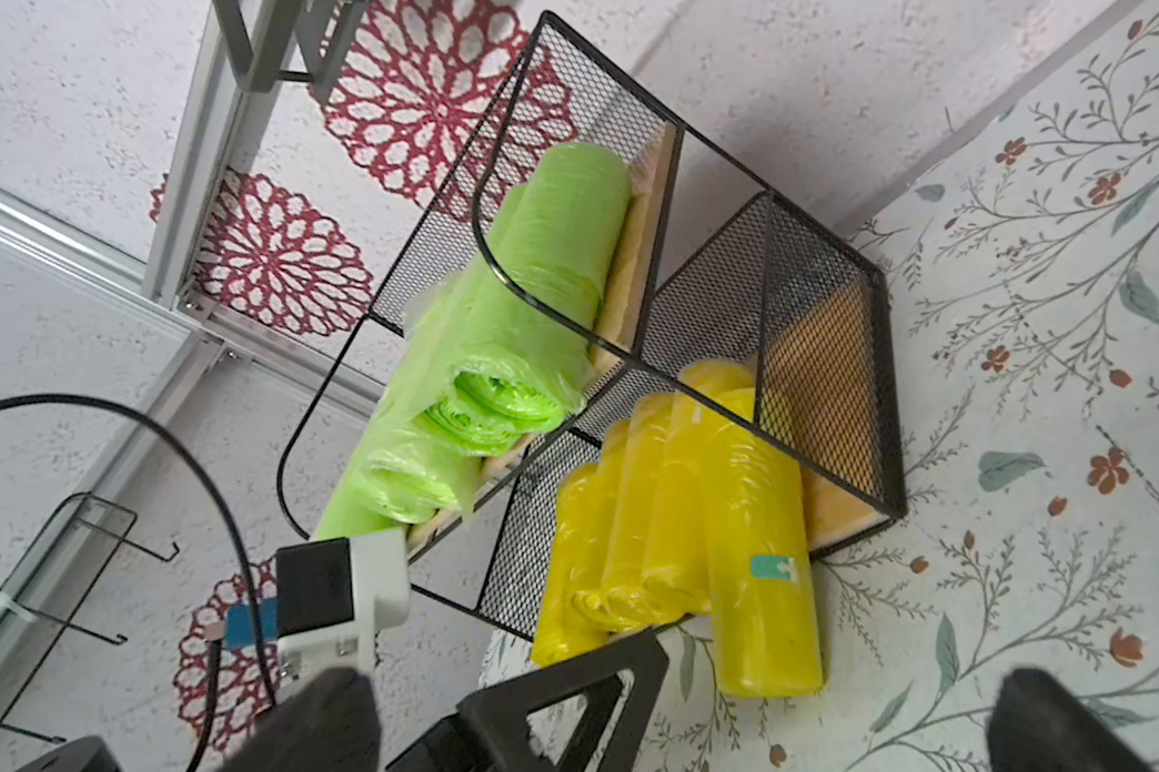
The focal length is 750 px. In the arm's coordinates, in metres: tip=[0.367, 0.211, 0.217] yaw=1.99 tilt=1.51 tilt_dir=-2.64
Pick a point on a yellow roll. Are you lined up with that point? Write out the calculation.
Yellow roll: at (767, 635)
Going straight down, the gripper lands: below the picture
Offset right in the picture: about -0.161 m
Offset up in the picture: about 0.164 m
Picture right, in the arm's axes = (cos(yaw), sin(yaw)) = (cos(1.99), sin(1.99)) = (-0.407, 0.913)
Picture up, in the arm's axes = (-sin(yaw), cos(yaw)) = (-0.913, -0.407)
Move = offset right * picture right + offset up * picture up = -0.161 * (-0.407, 0.913) + 0.164 * (-0.913, -0.407) = (-0.084, -0.214) m
Goal = tip + move = (0.367, 0.211) + (-0.084, -0.214) = (0.283, -0.003) m
Distance to move = sqrt((-0.084)^2 + (-0.214)^2) = 0.230 m
Lined up (within 0.02 m)? 0.230 >= 0.02, so no
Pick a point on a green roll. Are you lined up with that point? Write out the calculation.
Green roll: at (507, 390)
Going straight down, the gripper lands: below the picture
Offset right in the picture: about -0.137 m
Offset up in the picture: about 0.198 m
Picture right, in the arm's axes = (cos(yaw), sin(yaw)) = (cos(1.99), sin(1.99)) = (-0.407, 0.913)
Picture up, in the arm's axes = (-sin(yaw), cos(yaw)) = (-0.913, -0.407)
Move = offset right * picture right + offset up * picture up = -0.137 * (-0.407, 0.913) + 0.198 * (-0.913, -0.407) = (-0.125, -0.206) m
Goal = tip + move = (0.367, 0.211) + (-0.125, -0.206) = (0.242, 0.005) m
Distance to move = sqrt((-0.125)^2 + (-0.206)^2) = 0.241 m
Lined up (within 0.02 m)? 0.241 >= 0.02, so no
